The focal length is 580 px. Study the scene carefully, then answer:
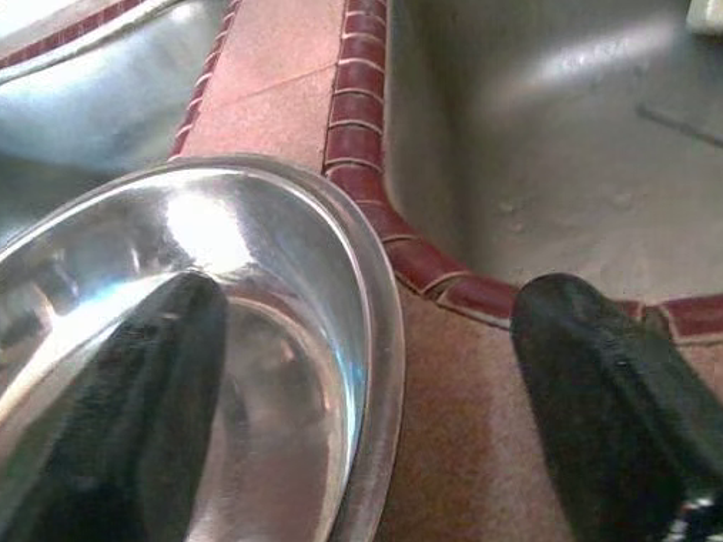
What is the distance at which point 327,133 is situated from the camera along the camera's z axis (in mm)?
183

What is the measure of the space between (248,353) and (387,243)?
0.05 metres

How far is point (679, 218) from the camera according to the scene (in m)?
0.30

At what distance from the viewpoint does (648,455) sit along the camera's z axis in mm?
65

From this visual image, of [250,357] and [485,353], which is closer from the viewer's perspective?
[485,353]

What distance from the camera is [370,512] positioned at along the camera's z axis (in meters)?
0.07

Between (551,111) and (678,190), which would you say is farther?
(551,111)

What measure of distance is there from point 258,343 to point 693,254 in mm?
236

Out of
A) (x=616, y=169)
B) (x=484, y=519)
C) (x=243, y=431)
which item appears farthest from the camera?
(x=616, y=169)

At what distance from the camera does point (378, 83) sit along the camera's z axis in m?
0.20

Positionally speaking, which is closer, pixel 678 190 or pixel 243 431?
pixel 243 431

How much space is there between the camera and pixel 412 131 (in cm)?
21.7

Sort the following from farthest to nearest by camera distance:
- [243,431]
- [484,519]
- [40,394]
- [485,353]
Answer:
[40,394]
[243,431]
[485,353]
[484,519]

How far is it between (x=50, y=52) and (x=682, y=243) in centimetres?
42.7

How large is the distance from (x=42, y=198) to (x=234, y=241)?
0.44 metres

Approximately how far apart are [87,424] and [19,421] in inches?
4.97

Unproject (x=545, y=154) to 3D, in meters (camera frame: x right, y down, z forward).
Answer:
(0.115, -0.073, 0.366)

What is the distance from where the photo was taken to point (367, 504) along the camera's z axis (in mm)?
74

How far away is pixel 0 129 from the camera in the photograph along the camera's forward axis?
0.45 meters

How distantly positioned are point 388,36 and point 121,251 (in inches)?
5.35

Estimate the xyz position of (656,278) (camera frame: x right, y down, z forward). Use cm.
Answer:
(14.3, 0.4, 28.7)

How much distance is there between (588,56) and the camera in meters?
0.38

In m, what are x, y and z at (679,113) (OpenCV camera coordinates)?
(0.185, -0.092, 0.344)
